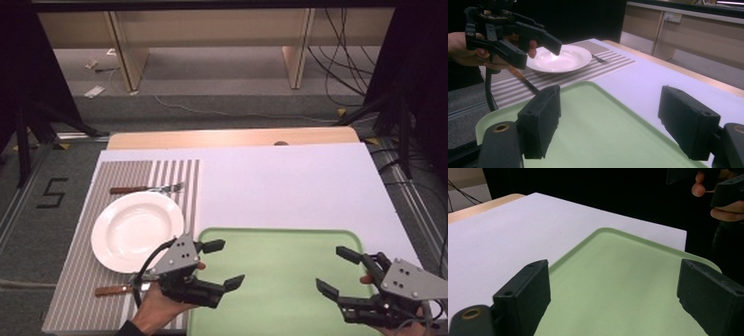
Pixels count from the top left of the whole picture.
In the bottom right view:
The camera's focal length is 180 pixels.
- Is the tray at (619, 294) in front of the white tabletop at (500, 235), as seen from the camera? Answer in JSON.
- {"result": true}
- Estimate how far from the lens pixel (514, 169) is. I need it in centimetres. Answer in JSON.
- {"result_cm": 110.6}
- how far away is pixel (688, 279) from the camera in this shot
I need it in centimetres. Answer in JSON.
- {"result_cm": 7.7}
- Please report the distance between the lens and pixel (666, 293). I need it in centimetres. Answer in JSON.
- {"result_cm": 29.4}
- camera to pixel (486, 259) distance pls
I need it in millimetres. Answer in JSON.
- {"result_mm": 332}
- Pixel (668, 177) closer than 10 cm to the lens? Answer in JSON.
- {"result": false}
